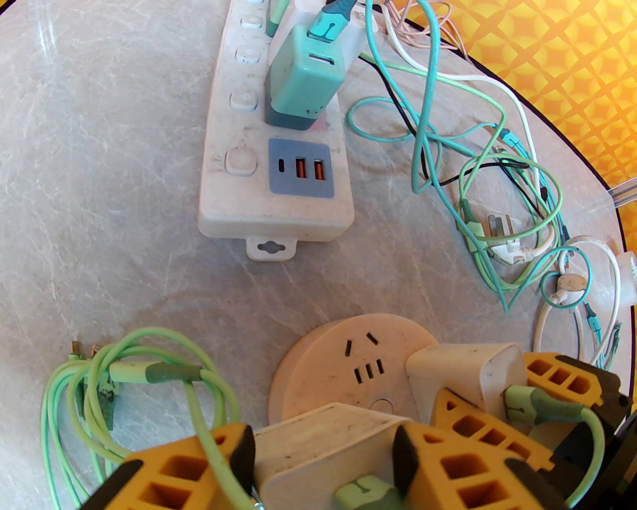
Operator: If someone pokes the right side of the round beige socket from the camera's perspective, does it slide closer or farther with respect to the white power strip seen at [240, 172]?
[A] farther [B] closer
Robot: B
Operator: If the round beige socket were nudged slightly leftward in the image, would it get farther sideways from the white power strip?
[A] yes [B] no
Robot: B
